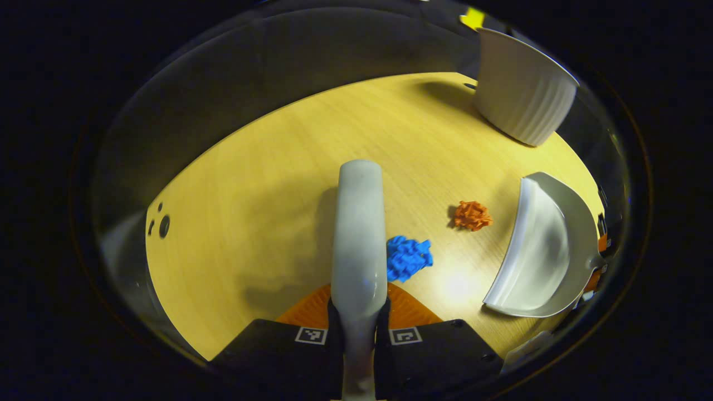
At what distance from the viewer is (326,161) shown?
0.682 ft

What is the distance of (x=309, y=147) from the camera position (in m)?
0.22

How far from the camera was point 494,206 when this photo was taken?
0.541ft

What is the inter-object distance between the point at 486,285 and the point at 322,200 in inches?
8.01

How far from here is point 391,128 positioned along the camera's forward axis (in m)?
0.23

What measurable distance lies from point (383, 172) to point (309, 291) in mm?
159

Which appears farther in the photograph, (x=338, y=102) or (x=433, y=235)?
(x=338, y=102)

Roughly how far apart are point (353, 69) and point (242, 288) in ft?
1.60

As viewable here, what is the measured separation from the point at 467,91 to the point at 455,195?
379 mm

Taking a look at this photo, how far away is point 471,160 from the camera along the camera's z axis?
19.6 centimetres

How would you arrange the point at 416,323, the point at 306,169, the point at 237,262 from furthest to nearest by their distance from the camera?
the point at 306,169, the point at 237,262, the point at 416,323

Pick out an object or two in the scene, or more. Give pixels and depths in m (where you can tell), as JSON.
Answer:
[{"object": "yellow wooden desk", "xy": [250, 223], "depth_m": 0.175}, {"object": "orange crumpled scrap", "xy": [472, 216], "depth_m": 0.148}, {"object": "white ribbed garbage bin", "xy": [521, 91]}, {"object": "dustpan", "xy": [548, 250]}, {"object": "blue crumpled scrap", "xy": [409, 257], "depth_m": 0.133}]

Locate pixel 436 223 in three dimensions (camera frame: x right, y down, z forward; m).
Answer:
(0.080, 0.022, 0.163)

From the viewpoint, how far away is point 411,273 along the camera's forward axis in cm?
13.4

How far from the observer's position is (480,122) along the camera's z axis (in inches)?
9.21

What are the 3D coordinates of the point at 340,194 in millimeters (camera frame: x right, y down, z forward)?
(-13, -8, 144)

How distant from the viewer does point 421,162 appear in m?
0.20

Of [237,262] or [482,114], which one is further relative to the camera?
[482,114]
